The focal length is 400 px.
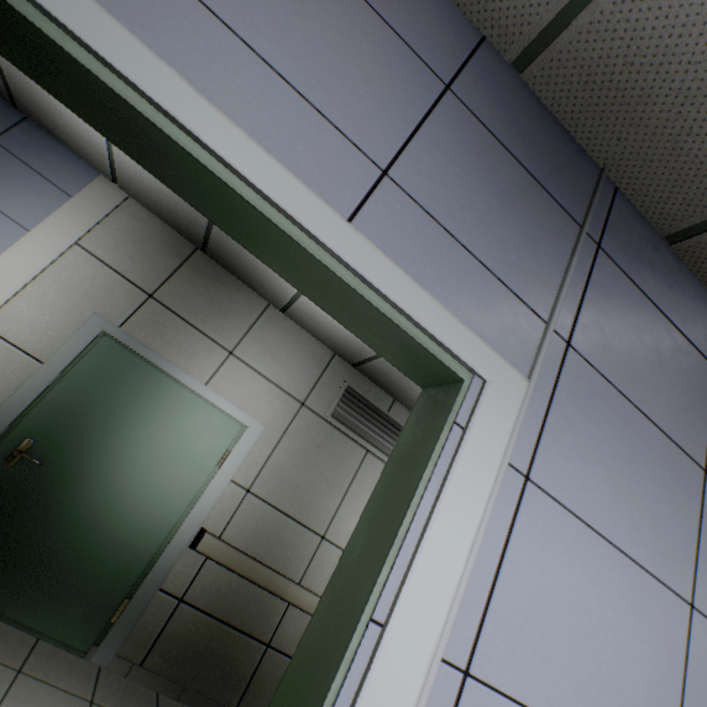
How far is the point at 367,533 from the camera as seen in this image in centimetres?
102

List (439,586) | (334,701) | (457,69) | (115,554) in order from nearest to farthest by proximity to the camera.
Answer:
(334,701) < (439,586) < (457,69) < (115,554)

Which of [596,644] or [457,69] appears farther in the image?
[457,69]

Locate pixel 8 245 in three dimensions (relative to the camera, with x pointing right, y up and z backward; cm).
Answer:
(-296, 93, -334)

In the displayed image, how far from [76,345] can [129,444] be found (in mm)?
972

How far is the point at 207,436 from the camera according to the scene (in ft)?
12.2

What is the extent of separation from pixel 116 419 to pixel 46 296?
123cm

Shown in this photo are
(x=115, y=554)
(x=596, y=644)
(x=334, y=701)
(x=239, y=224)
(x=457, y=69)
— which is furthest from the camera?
(x=115, y=554)

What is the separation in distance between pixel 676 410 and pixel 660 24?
1.31m

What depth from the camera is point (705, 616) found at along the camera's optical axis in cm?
135

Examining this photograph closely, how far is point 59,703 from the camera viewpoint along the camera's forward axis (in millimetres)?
2454

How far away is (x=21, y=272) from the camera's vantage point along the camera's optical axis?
3321 millimetres

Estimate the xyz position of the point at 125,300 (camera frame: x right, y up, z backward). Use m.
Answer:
(-2.13, 0.49, -3.66)

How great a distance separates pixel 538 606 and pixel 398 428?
143 inches

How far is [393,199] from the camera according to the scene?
1113mm

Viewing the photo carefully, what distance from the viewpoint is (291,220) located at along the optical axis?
3.14 feet

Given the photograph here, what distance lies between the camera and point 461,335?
110 cm

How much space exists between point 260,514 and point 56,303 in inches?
104

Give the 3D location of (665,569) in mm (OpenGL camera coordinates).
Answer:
(1012, -698, -1305)

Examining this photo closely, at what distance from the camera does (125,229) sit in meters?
3.78

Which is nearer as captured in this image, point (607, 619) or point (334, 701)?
point (334, 701)

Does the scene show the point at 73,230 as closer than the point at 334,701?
No

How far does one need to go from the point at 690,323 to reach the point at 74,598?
14.3 feet
